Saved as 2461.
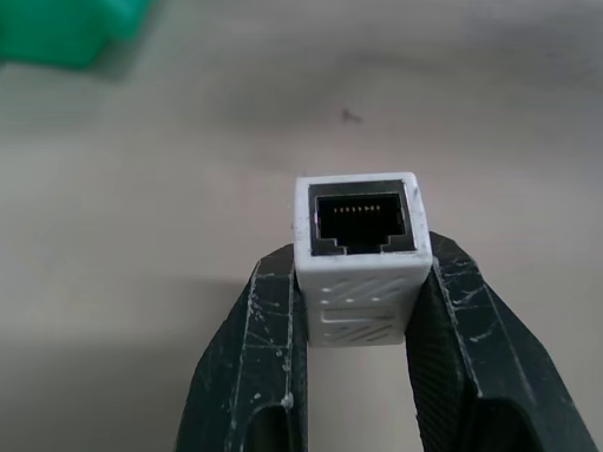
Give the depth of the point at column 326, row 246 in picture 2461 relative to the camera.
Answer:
Looks like 77mm.
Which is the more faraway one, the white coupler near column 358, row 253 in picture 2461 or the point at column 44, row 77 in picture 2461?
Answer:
The point at column 44, row 77 in picture 2461 is further.
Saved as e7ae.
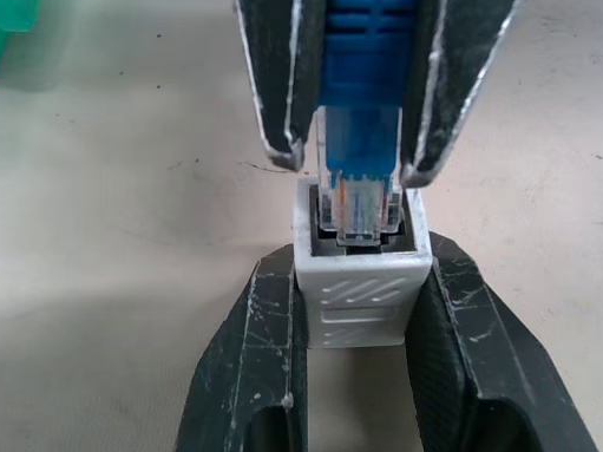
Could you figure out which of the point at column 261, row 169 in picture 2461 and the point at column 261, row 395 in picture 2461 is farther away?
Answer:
The point at column 261, row 169 in picture 2461, I'd say.
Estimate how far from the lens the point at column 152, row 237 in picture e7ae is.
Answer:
The depth is 112mm.
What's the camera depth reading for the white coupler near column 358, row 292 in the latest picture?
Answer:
It's about 75mm away.
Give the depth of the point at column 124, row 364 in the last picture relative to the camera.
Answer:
Approximately 96mm.
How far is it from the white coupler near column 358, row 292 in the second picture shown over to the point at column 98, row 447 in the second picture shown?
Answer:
59mm
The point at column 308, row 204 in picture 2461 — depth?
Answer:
Depth: 81mm.
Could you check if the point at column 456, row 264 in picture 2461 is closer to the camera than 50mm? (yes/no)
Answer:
no
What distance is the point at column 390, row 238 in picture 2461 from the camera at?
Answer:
About 75mm from the camera.
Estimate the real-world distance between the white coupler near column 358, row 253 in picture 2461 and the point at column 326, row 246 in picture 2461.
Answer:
Roughly 5mm in a straight line.
